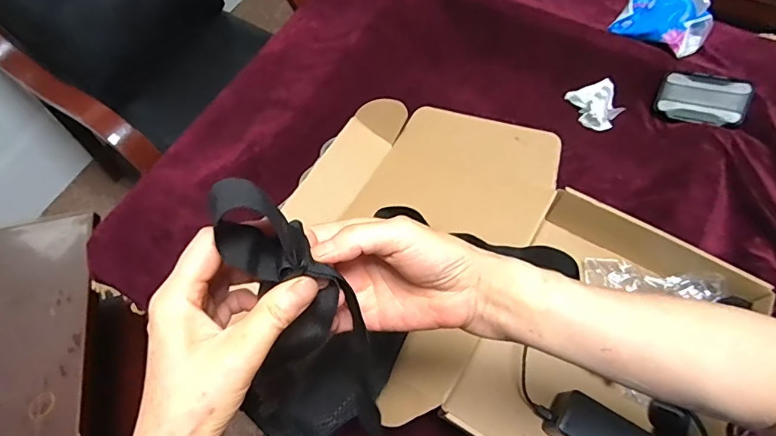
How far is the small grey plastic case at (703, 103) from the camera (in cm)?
74.9
